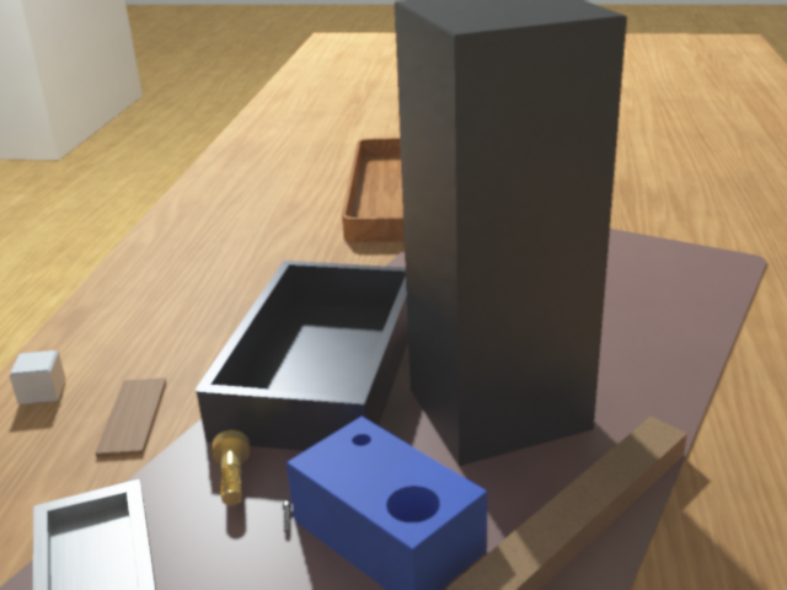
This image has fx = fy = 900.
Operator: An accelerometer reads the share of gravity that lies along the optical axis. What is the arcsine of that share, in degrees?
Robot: 29
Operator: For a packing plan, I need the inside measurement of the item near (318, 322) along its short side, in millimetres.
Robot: 81
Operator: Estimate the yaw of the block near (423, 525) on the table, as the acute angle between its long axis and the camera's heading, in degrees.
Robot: 43
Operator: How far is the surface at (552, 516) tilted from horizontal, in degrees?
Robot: 0
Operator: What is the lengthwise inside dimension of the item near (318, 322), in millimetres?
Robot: 142
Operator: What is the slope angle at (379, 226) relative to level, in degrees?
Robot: 90
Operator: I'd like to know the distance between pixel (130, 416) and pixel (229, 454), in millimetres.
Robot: 86
